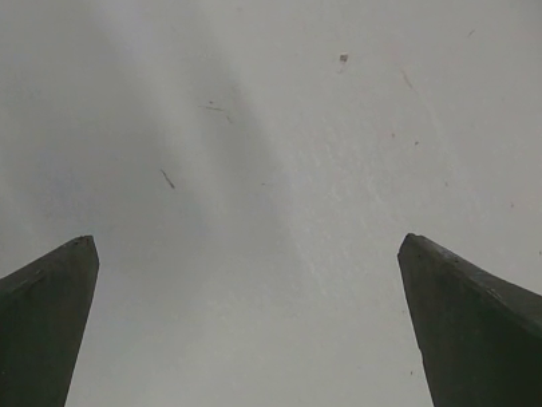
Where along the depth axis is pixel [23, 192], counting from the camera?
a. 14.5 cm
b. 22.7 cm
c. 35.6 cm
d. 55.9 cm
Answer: b. 22.7 cm
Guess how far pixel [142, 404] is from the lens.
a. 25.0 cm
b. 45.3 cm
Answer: a. 25.0 cm
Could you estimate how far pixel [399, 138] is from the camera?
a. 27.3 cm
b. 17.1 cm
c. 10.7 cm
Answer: a. 27.3 cm
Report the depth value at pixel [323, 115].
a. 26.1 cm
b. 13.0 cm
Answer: a. 26.1 cm
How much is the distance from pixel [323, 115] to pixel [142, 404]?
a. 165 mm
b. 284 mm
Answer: a. 165 mm
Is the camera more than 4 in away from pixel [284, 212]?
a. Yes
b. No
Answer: a. Yes
